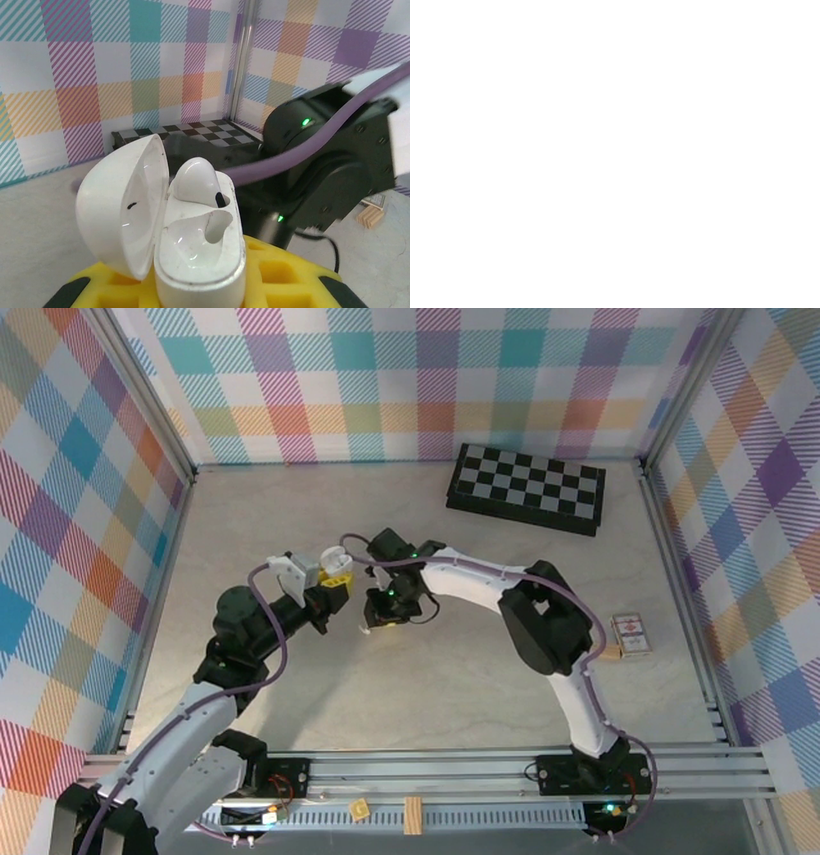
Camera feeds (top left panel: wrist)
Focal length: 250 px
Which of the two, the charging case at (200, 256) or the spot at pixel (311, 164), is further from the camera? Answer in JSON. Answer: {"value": "spot at pixel (311, 164)"}
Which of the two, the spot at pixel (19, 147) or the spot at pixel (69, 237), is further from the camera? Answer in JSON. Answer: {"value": "spot at pixel (19, 147)"}
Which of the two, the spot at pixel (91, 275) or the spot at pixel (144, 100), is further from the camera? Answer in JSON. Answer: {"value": "spot at pixel (144, 100)"}
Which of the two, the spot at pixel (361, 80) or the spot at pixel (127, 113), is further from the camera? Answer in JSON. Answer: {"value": "spot at pixel (127, 113)"}
